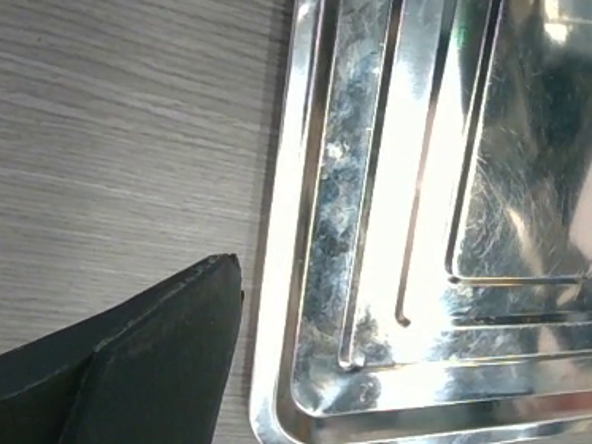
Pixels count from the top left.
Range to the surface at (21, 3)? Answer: 10 in.
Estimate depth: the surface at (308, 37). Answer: 10 in.
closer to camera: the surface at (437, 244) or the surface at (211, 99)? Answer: The surface at (211, 99).
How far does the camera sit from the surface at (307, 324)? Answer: 12 in.
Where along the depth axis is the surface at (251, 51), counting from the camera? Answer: 10 in.
